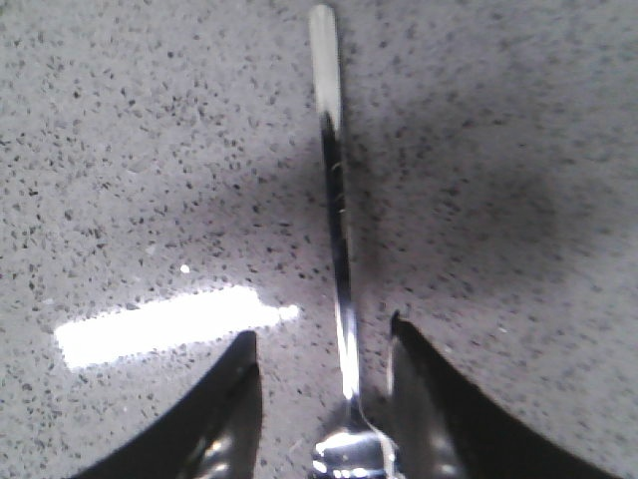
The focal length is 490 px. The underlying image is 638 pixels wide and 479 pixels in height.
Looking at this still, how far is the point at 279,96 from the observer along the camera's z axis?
16.7 centimetres

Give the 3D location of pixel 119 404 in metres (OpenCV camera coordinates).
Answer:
(-0.072, 0.065, 0.182)

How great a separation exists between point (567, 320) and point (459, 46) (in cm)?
10.4

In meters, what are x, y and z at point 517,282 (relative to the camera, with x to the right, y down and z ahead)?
(0.072, 0.020, 0.176)

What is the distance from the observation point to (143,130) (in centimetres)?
16.8

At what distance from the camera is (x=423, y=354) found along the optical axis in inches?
3.77

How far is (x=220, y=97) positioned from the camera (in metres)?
0.17

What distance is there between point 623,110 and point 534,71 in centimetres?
3.3

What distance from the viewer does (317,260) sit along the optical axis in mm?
175

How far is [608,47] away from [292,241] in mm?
124

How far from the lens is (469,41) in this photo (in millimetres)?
165

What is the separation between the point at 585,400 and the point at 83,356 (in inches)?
7.25

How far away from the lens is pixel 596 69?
0.17 meters

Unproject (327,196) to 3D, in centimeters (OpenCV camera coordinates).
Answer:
(0.4, -1.1, 17.1)

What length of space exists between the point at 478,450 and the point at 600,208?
0.14m

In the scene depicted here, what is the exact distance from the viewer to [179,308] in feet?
0.58

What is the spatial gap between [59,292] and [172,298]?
0.04m

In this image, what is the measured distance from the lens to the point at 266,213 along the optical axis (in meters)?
0.17
